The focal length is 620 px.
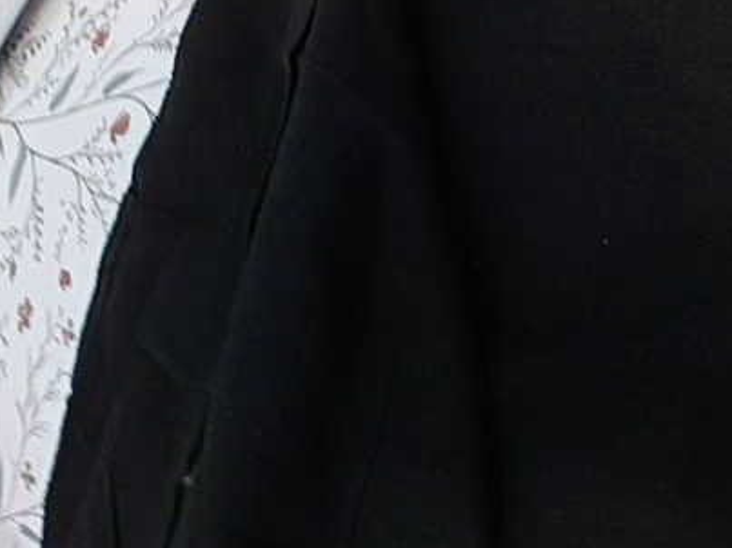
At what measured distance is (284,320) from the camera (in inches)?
6.77

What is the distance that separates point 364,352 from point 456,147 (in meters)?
0.06

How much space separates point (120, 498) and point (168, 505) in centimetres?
2.7

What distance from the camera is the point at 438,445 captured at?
0.491 ft

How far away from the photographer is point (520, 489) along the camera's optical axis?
0.470 feet

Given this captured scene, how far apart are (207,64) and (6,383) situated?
0.625 feet

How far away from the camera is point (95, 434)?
229 millimetres

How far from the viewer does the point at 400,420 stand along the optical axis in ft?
0.51

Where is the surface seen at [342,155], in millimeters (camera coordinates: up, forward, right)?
(34, 173, -7)

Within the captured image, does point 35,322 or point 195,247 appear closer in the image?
point 195,247

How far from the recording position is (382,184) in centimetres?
16.9

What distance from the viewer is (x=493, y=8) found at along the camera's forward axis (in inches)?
7.02

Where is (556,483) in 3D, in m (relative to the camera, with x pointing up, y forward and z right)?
(-0.051, 0.140, 0.046)

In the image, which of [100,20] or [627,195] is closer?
[627,195]

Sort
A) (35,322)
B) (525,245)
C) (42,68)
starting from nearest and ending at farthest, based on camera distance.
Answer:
1. (525,245)
2. (35,322)
3. (42,68)

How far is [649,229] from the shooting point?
0.469ft

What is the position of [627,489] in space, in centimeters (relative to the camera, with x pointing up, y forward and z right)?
(-5.1, 13.1, 6.2)

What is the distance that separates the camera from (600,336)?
14.3 centimetres

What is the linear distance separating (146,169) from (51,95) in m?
0.14

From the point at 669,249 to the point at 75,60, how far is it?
12.54 inches

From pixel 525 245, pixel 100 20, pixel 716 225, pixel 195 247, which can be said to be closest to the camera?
pixel 716 225

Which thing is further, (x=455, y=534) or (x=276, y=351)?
(x=276, y=351)

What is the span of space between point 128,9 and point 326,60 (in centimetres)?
18.1
